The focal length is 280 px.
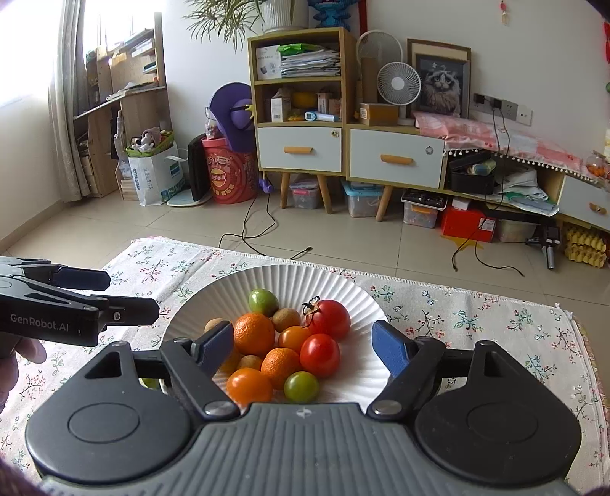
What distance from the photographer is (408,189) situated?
1074mm

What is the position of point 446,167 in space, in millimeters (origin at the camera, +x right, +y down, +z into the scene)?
(529, -338, 911)

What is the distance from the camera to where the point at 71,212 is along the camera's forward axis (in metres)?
1.617

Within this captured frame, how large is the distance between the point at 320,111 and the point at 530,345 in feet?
3.656

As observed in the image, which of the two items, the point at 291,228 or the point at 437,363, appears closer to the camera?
the point at 437,363

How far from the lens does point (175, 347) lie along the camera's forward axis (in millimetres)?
84

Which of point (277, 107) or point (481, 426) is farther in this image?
point (277, 107)

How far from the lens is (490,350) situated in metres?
0.075

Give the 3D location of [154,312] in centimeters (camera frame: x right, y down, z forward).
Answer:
(-9.5, 3.4, 16.3)

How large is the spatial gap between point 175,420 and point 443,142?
3.524ft

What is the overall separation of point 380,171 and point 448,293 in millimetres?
802

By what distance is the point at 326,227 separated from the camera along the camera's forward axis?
115.0 cm

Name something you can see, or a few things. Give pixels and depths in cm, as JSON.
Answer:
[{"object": "white ribbed paper plate", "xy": [343, 282], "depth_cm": 29.4}, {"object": "floral tablecloth", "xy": [477, 324], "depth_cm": 28.0}]

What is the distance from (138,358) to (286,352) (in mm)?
163

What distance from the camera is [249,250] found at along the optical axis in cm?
103.8

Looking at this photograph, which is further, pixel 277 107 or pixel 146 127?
pixel 146 127

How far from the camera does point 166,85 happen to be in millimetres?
1370

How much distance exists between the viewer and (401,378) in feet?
0.223
